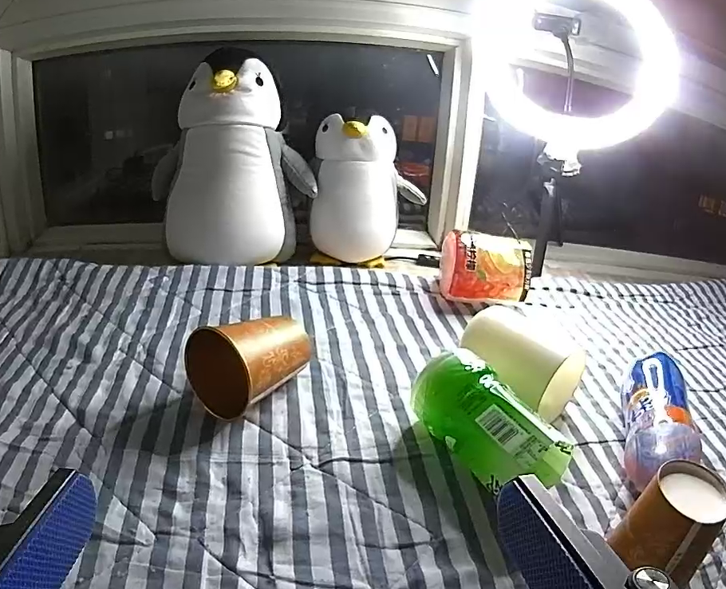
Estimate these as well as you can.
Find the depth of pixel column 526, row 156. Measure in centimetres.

71.6 cm

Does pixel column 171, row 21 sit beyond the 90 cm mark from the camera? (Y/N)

N

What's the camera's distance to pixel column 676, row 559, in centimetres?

19.8 cm

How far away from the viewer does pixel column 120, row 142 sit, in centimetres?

68.5 cm

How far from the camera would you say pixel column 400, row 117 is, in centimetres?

72.3 cm

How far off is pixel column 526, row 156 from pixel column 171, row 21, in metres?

0.556 m

